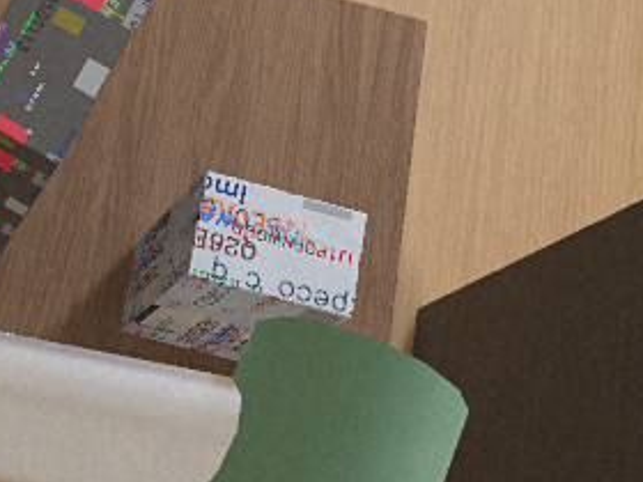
Which is nearer to the camera, would you say: the box seen at (65, 30) or the spot at pixel (177, 333)?
=> The box seen at (65, 30).
how far away is the spot at pixel (109, 24) from the box seen at (65, 30)
I need it in metres. Roughly is fine.
=> Approx. 0.02 meters.
Ranking the spot at pixel (152, 253) and the spot at pixel (412, 391) by distance from the camera, which comes out farther?
=> The spot at pixel (152, 253).
State how much farther from the camera the spot at pixel (207, 30) is than the spot at pixel (260, 331). I need it in metres. Roughly is fine.
=> Approx. 0.56 meters.
Can you tell if the spot at pixel (109, 24) is closer to the camera than the spot at pixel (125, 313)?
=> Yes.
Between the spot at pixel (125, 313) and the spot at pixel (177, 333), how far is it, in metres? Roughly is fine.
=> Approx. 0.04 meters.
